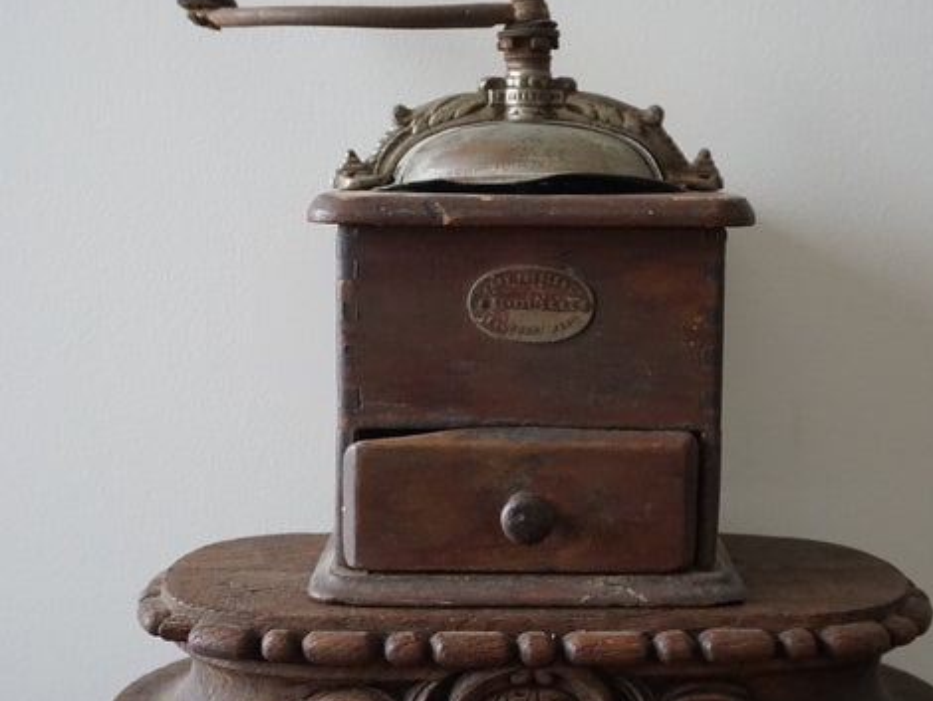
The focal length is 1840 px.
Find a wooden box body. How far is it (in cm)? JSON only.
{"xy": [527, 394], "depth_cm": 58.5}
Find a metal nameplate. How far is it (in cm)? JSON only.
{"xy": [531, 302], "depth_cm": 58.0}
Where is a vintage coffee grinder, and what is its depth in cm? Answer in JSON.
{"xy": [523, 584], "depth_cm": 58.3}
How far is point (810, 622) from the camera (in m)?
0.58
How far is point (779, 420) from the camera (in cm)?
73.9
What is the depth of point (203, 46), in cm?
71.7
